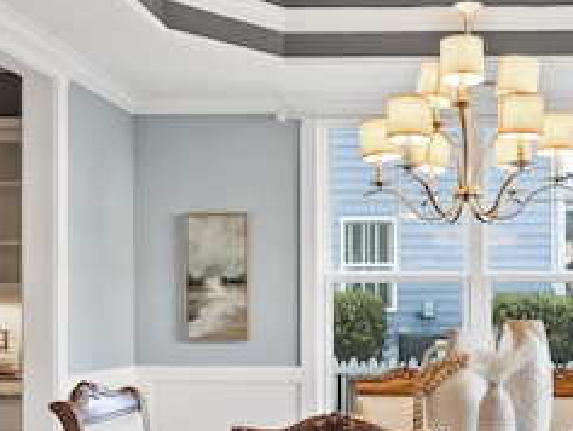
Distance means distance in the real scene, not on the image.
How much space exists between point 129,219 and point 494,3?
2.34 meters

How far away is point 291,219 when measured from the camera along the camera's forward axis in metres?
5.26

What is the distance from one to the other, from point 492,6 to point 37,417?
2.86 metres

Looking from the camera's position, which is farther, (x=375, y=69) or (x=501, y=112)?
(x=375, y=69)

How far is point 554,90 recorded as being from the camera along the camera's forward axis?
4.81 metres

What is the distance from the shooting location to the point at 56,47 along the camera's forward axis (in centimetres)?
447

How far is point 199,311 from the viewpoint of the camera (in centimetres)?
529

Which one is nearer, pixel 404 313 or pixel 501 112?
pixel 501 112

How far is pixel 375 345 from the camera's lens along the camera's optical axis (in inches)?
204

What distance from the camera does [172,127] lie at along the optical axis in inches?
214

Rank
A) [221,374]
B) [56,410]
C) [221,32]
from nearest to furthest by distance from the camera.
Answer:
[56,410] → [221,32] → [221,374]

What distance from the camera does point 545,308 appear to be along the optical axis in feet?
16.3

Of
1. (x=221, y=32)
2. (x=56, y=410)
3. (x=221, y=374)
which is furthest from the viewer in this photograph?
(x=221, y=374)

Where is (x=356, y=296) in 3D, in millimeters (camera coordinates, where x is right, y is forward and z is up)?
(403, 5235, -463)

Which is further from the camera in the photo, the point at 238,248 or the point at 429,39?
the point at 238,248

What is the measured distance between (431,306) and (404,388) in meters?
1.72

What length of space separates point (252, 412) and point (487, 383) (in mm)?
2702

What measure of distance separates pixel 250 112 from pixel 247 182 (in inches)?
15.5

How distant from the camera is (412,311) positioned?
16.9 ft

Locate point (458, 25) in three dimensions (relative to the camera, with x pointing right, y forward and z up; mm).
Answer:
(830, 4422, 914)

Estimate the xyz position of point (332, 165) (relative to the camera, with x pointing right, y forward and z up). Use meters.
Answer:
(0.27, 5.32, 0.28)

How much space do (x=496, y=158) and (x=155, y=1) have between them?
1776 mm

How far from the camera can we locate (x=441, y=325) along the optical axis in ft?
16.8
